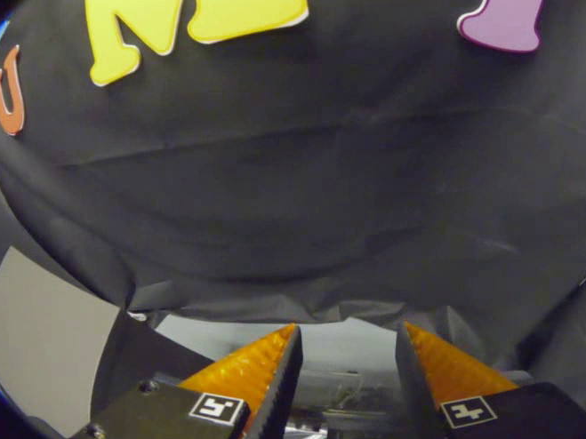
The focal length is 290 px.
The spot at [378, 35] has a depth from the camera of 0.24 m.
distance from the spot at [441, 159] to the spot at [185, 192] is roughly 0.42 m
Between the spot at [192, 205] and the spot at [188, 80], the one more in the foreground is the spot at [188, 80].
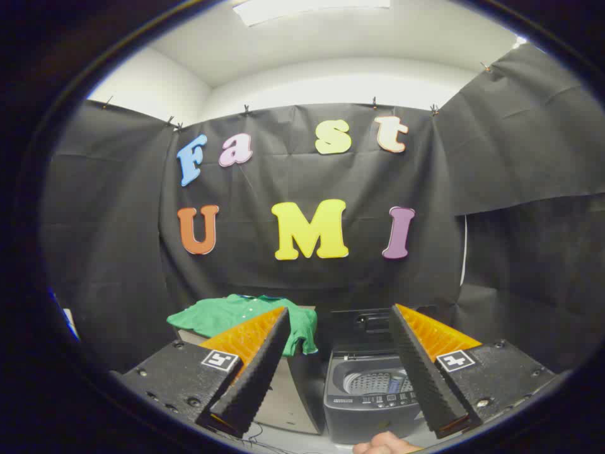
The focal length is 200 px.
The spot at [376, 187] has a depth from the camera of 0.95 m.
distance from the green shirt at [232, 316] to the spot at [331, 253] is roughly 0.62 m
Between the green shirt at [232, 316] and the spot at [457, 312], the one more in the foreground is the green shirt at [232, 316].
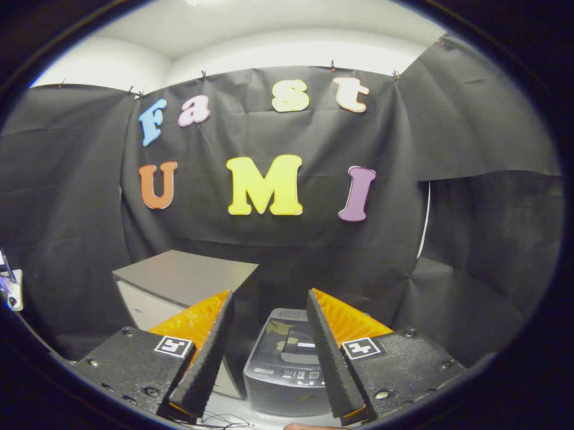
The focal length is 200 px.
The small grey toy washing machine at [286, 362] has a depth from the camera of 0.41 m.
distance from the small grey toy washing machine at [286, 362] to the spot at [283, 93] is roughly 1.16 m
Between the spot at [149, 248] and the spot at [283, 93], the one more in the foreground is the spot at [283, 93].
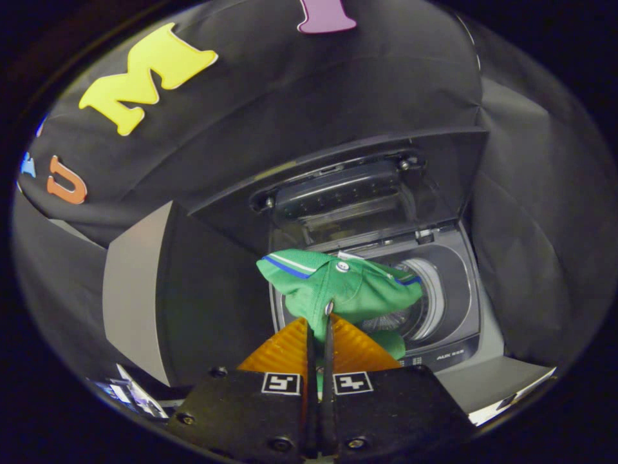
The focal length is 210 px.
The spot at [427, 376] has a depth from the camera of 0.05 m.
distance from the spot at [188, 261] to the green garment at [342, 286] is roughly 0.24 m
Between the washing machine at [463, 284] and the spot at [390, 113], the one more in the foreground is the washing machine at [463, 284].
